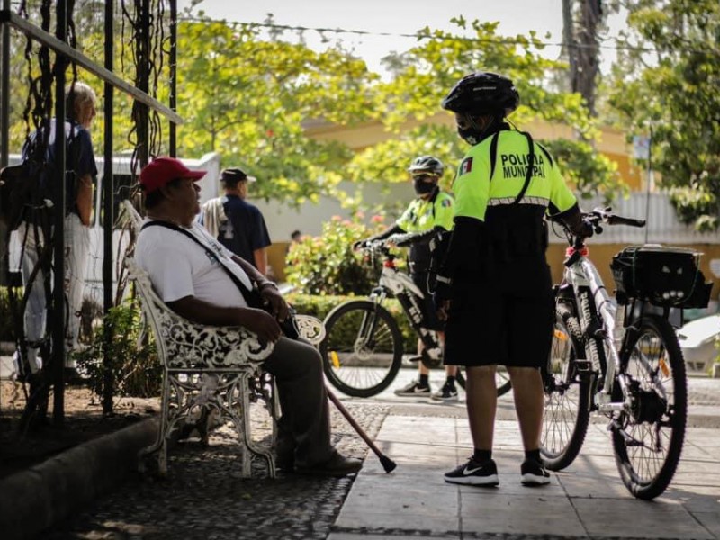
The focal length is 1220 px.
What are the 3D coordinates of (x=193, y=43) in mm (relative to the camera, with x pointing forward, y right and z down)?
(23469, -3197, -4358)

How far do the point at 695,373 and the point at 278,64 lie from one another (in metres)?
12.1

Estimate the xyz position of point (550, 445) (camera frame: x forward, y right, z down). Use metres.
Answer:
(6.50, 1.01, 0.94)

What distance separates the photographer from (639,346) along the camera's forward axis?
18.4ft

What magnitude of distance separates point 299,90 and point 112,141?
1898cm

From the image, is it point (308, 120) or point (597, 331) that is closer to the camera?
point (597, 331)

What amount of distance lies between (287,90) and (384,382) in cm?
1625

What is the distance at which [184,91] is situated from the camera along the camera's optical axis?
24531 mm

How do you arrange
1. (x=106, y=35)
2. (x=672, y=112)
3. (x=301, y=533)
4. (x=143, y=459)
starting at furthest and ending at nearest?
1. (x=672, y=112)
2. (x=106, y=35)
3. (x=143, y=459)
4. (x=301, y=533)

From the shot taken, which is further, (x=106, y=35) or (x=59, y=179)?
(x=106, y=35)

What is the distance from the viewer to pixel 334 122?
99.1 ft

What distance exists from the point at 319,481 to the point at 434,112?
58.1 ft

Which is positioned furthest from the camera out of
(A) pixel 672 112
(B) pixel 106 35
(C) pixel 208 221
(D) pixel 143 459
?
(A) pixel 672 112

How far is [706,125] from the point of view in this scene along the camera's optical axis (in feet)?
58.6

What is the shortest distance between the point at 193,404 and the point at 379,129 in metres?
25.8

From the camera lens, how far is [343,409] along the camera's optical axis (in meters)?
6.21

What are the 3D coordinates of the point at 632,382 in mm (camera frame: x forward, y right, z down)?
(5531, 1235, 512)

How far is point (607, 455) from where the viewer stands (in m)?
6.84

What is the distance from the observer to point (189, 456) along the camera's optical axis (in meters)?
6.41

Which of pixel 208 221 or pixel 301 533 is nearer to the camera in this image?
pixel 301 533

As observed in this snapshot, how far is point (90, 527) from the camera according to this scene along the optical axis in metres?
4.72

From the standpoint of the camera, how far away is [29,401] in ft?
18.3

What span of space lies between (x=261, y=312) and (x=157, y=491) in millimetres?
926
